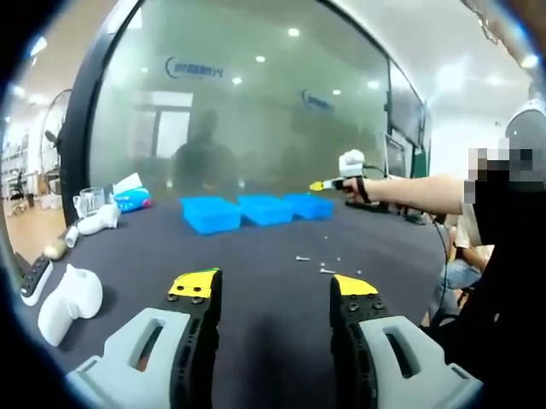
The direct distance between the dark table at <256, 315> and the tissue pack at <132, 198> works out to 52.0 centimeters.
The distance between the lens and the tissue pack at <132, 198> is 43.4 centimeters.
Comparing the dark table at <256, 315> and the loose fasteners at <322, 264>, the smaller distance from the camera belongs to the dark table.
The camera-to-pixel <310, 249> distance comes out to 38.2 centimeters.
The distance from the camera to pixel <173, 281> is 22.3 centimeters.
